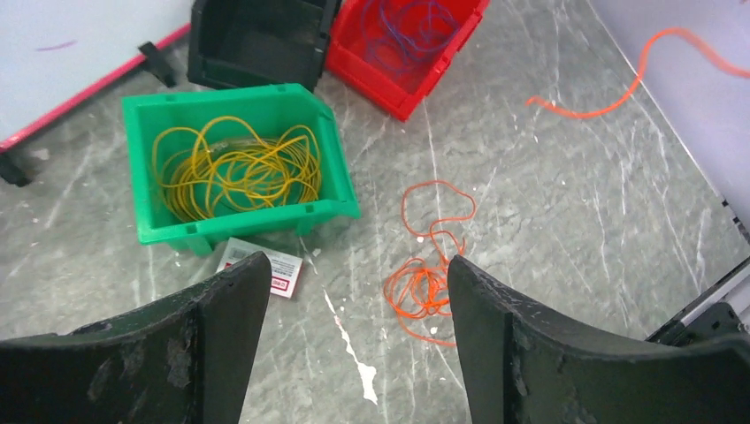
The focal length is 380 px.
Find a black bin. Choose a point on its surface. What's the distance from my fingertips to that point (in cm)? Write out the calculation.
Where the fingertips would meet: at (358, 259), depth ≈ 14.9 cm
Black bin: at (258, 39), depth ≈ 43.3 cm
Forward = object depth - fingertip depth = 43.3 - 14.9 = 28.4 cm
Right of the fingertips ≈ -12.6 cm
Down from the fingertips ≈ -21.7 cm
Distance = √(forward² + right² + down²) = √(28.4² + (-12.6)² + (-21.7)²) = 37.9 cm
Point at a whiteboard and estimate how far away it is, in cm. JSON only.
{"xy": [71, 40], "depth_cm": 31.7}
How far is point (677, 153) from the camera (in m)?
0.578
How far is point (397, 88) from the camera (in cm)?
41.2
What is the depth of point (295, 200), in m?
0.378
